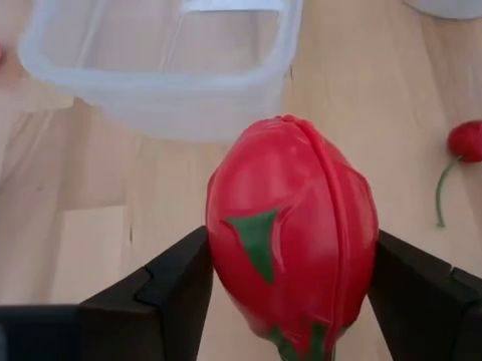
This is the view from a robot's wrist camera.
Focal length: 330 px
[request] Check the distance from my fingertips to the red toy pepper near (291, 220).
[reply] I'd put it at 1.3 inches.
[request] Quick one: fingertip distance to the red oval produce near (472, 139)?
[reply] The red oval produce near (472, 139) is 5.1 inches away.
